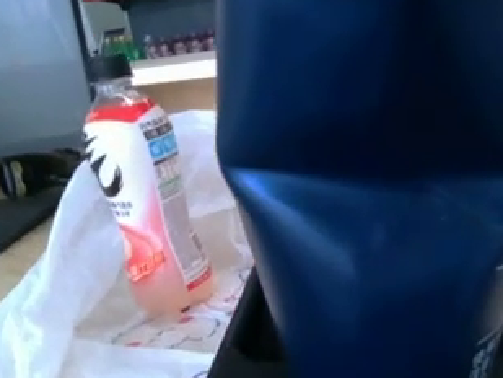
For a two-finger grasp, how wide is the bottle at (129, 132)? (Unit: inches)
About 2.4 inches.

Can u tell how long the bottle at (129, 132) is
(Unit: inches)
I'd put the bottle at (129, 132) at 8.2 inches.

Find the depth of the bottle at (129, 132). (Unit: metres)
The camera is 0.399 metres from the bottle at (129, 132).

